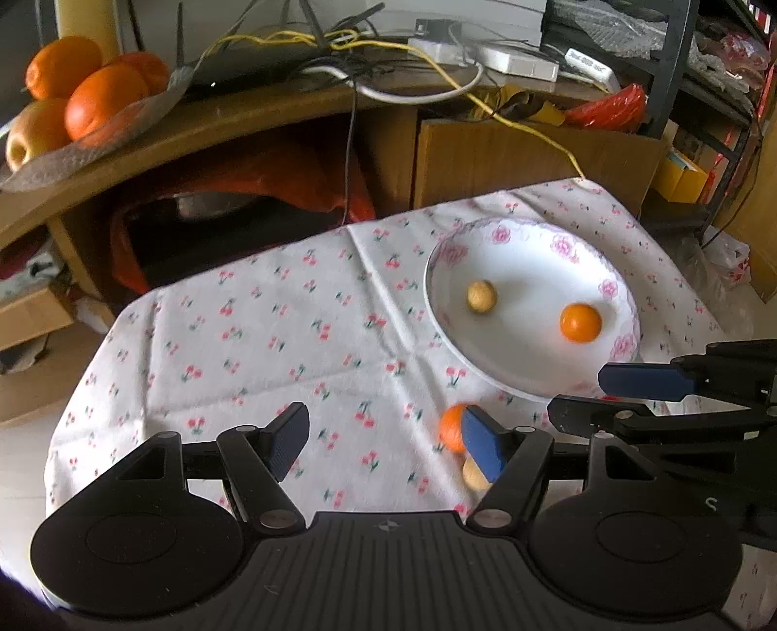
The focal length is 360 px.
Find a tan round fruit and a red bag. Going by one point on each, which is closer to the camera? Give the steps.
Tan round fruit: pixel (481, 296), depth ≈ 26.3 cm
Red bag: pixel (272, 174), depth ≈ 37.0 cm
Depths: 26.3 < 37.0
Closer to the camera: tan round fruit
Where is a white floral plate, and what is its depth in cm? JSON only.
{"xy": [621, 349], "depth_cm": 23.7}
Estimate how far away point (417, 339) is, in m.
0.272
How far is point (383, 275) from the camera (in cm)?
30.8
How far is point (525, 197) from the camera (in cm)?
37.9
